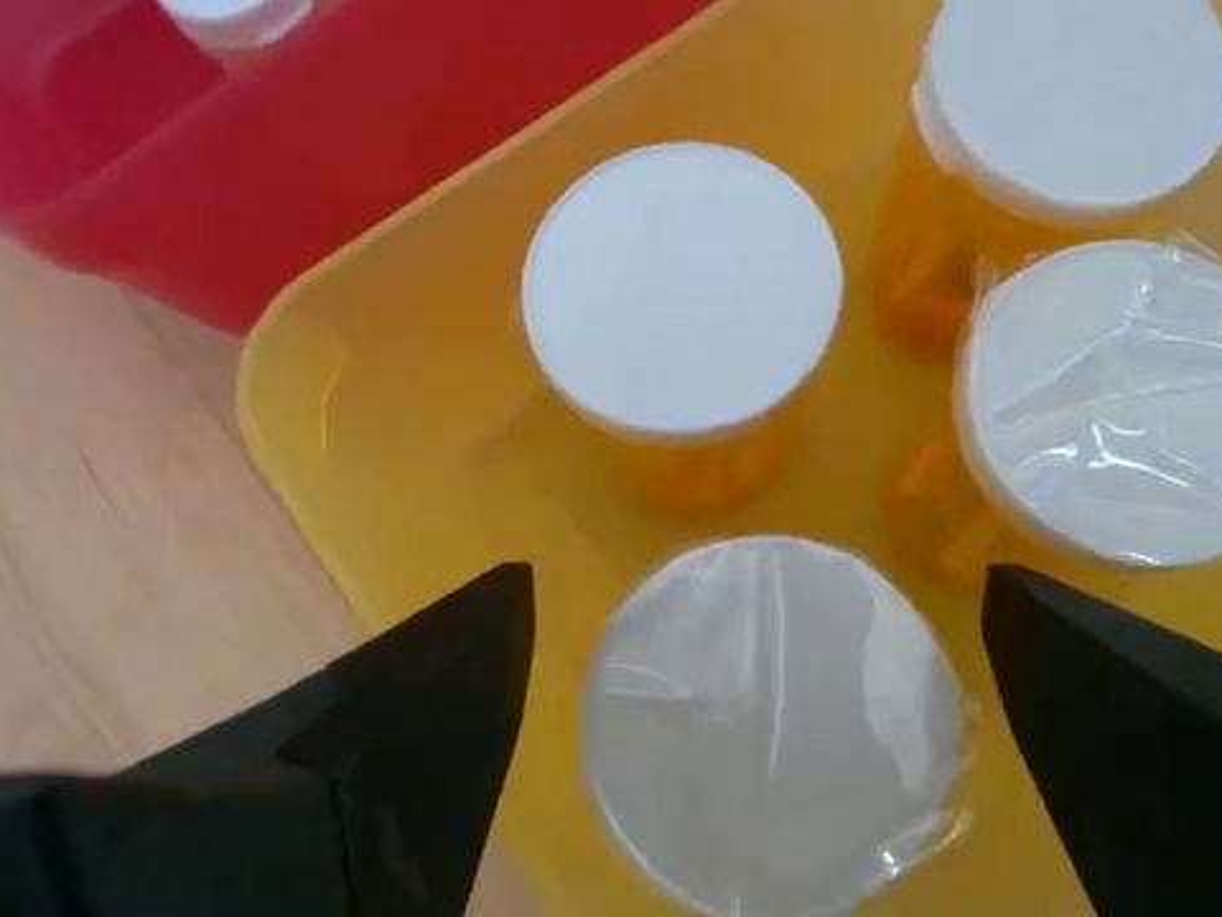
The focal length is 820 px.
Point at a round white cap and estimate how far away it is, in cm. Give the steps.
Location: (775, 722)
Endpoints: (584, 727), (961, 727)
Span in pixels = 961 - 584 = 377 px
Actual span ~ 4.5 cm
Distance = focal length * actual span / span in pixels = 820 * 4.5 / 377 = 9.8 cm
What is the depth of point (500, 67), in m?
0.171
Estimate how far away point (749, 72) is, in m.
0.146
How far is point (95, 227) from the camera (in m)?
0.130
